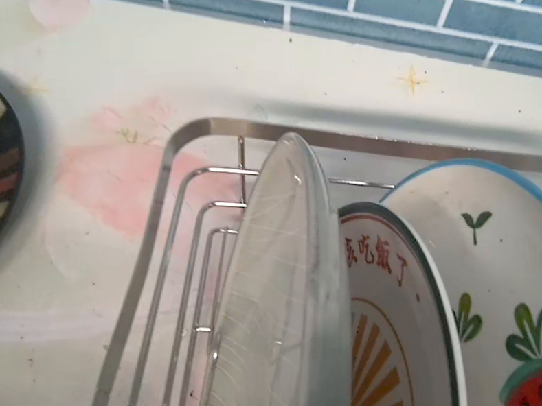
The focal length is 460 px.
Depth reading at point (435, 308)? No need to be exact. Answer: 144 mm.
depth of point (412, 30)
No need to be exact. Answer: Approximately 460 mm.
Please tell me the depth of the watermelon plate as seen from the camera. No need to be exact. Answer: Roughly 145 mm from the viewpoint.
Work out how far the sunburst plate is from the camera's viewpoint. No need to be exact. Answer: About 182 mm.
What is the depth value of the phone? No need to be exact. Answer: I'd need a view that shows the phone, and this one doesn't.
